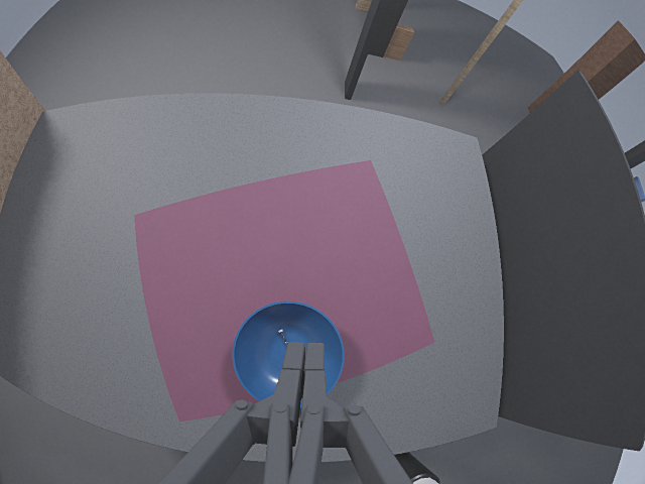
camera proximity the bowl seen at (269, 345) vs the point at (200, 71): the bowl seen at (269, 345)
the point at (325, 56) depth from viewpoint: 67.1 inches
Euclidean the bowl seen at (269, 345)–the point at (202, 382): 4.9 inches
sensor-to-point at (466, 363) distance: 17.0 inches
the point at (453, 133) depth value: 22.6 inches
